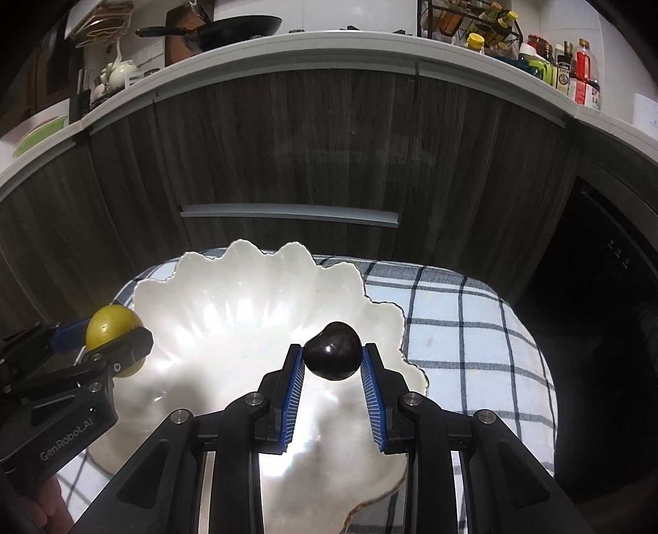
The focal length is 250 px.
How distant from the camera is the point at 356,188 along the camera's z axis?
0.513 metres

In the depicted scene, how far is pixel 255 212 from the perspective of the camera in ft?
1.905

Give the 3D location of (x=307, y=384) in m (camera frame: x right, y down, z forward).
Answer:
(-0.022, 0.091, 0.213)

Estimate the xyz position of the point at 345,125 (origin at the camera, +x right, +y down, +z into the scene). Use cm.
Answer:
(2.4, -30.2, 42.0)

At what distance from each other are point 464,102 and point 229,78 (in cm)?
46.4

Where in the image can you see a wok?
(230, 30)

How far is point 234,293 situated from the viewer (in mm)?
259

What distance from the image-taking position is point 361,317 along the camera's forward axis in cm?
21.9

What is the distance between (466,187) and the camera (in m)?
0.462

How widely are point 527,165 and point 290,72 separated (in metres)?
0.519

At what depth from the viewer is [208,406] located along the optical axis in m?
0.190

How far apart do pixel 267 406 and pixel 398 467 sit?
98 mm

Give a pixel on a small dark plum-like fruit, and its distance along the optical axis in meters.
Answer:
(332, 356), 0.112 meters

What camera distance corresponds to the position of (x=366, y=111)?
39.3 cm

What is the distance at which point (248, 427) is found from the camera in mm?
60

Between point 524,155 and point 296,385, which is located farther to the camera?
point 524,155

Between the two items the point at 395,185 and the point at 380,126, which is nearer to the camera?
the point at 380,126

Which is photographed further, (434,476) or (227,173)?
(227,173)

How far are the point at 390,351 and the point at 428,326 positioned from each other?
0.098m
